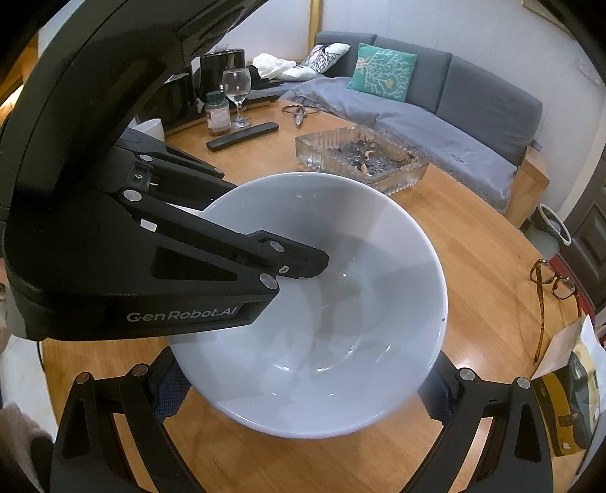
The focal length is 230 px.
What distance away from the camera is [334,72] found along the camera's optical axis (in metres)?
1.395

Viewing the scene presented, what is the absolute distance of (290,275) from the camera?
0.371 feet

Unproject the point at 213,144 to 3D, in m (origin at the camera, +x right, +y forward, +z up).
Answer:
(-0.163, 0.368, 0.208)

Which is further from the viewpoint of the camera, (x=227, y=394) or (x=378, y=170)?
(x=378, y=170)

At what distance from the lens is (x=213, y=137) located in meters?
0.412

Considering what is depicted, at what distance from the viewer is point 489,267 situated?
23.5 centimetres

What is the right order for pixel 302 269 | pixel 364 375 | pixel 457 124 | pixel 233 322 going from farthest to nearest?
pixel 457 124, pixel 302 269, pixel 364 375, pixel 233 322

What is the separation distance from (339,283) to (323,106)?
3.924 feet

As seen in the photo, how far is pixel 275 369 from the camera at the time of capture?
0.342 ft

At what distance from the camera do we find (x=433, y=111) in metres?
1.066

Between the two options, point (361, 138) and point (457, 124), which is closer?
point (361, 138)

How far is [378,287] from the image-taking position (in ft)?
0.405

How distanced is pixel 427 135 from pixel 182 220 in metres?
1.076

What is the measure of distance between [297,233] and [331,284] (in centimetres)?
3.6

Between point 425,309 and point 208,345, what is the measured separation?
0.314 ft

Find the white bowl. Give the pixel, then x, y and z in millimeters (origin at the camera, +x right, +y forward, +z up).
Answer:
(341, 303), at (23, 133, -27)

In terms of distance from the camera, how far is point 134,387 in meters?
0.057

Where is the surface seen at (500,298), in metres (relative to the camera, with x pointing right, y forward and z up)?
(0.244, 0.206, -0.049)
